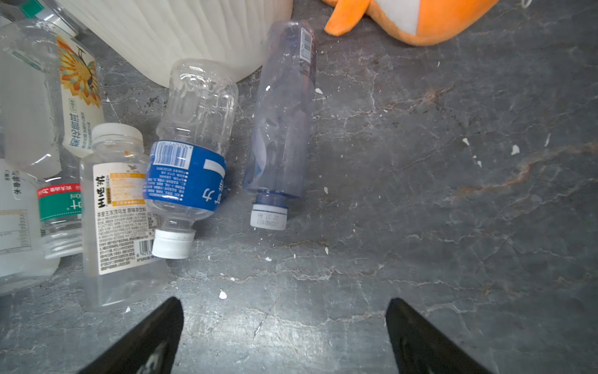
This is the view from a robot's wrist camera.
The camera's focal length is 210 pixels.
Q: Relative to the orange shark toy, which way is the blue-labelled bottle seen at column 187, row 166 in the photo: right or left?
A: Left.
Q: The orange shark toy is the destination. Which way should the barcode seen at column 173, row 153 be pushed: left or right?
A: Right.
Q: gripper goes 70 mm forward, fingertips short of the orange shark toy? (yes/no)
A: Yes.
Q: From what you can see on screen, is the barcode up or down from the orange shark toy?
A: Down.
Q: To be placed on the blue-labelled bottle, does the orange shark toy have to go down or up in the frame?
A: Down.
